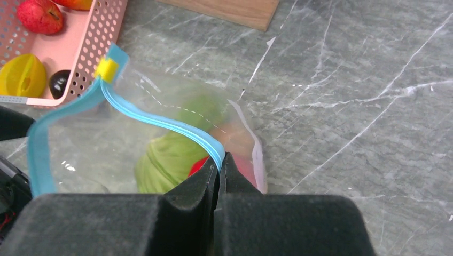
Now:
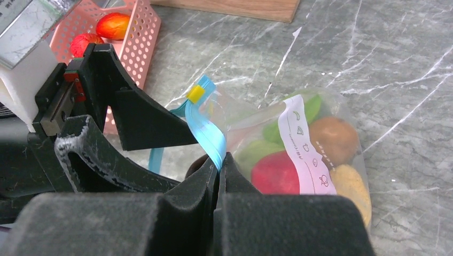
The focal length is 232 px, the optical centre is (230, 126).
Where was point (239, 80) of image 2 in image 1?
[212, 84]
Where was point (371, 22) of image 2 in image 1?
[337, 40]
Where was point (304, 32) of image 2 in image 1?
[278, 43]
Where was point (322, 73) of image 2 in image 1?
[293, 85]
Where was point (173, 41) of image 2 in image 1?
[142, 35]
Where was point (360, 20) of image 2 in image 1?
[328, 37]
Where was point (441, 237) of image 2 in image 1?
[384, 238]
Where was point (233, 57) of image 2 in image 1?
[207, 60]
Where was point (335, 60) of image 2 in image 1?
[305, 73]
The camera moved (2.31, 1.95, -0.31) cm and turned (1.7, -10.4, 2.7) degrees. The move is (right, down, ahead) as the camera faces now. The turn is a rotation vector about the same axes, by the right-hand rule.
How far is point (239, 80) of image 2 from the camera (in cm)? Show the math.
Match in image 1: (212, 84)
Lens distortion: small
Corrected for the turn = (212, 84) rotated by (-1.7, 10.4, -2.7) degrees = (252, 91)
Shift in x = 252 - 239 = 13 px
Pixels from centre = 252 - 230 = 22 px
Depth = (focal length × move right - pixels from centre × move ahead) / shift = (232 × 2.31 - 22 × (-0.31)) / 13 = (535.92 - (-6.82)) / 13 = 542.74 / 13 = 41.7 cm
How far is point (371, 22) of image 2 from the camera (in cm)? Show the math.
Match in image 1: (337, 40)
Lens distortion: small
Corrected for the turn = (337, 40) rotated by (-1.7, 10.4, -2.7) degrees = (387, 33)
Shift in x = 387 - 371 = 16 px
Pixels from centre = 387 - 230 = 157 px
Depth = (focal length × move right - pixels from centre × move ahead) / shift = (232 × 2.31 - 157 × (-0.31)) / 16 = (535.92 - (-48.67)) / 16 = 584.59 / 16 = 36.5 cm
